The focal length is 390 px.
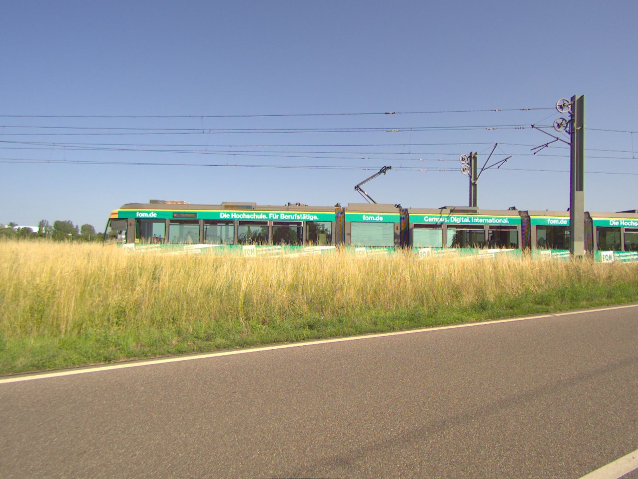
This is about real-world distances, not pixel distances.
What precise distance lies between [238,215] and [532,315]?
15.1 meters

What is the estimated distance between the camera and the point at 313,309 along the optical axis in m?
8.41

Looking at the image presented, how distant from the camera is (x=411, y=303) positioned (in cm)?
826

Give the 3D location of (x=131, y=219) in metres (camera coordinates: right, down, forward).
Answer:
(-9.83, -1.00, 20.24)

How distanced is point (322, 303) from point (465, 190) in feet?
66.3

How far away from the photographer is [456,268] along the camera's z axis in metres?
11.3

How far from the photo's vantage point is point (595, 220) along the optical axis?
22.0 meters

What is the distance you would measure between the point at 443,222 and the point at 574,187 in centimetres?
775

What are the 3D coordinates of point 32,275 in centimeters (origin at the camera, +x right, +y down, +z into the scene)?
(-535, 64, 712)

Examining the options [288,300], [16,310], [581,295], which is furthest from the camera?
[581,295]

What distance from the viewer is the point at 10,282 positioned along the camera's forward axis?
789cm

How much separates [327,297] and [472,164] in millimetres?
20712

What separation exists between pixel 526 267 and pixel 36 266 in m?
13.3

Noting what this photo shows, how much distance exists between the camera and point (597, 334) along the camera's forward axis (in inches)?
265

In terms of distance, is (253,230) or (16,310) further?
(253,230)

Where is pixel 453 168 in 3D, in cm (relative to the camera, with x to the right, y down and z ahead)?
(858, -438, 2555)

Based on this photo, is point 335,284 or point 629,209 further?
point 629,209

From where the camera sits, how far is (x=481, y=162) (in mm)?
24263

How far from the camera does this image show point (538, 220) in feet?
71.3

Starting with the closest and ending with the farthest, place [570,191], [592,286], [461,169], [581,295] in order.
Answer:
[581,295] → [592,286] → [570,191] → [461,169]

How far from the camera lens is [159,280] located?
8188 millimetres

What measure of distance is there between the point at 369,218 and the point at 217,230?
795cm
